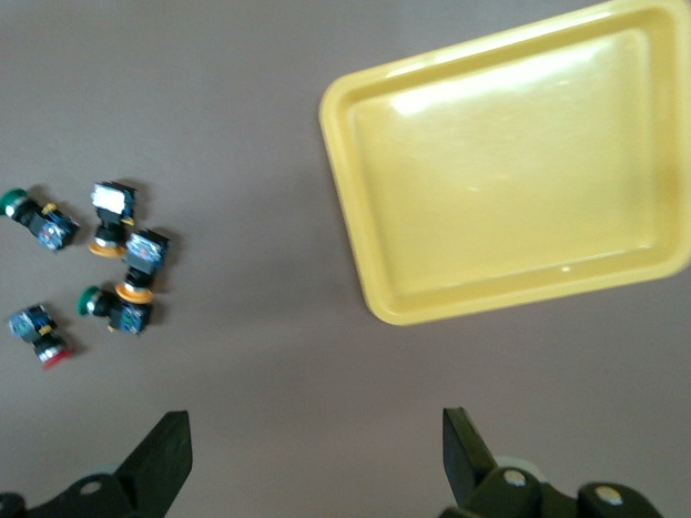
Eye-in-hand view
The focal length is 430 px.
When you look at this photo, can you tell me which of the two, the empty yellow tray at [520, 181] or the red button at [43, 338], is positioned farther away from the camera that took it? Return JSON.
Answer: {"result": "red button"}
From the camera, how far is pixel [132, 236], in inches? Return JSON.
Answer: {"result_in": 18.8}
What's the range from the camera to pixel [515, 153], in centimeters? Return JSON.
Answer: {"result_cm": 43.4}
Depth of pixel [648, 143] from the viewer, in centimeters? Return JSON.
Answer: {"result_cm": 41.8}
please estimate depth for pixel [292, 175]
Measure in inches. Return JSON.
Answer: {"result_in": 18.3}
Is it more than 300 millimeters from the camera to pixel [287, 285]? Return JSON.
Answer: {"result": true}
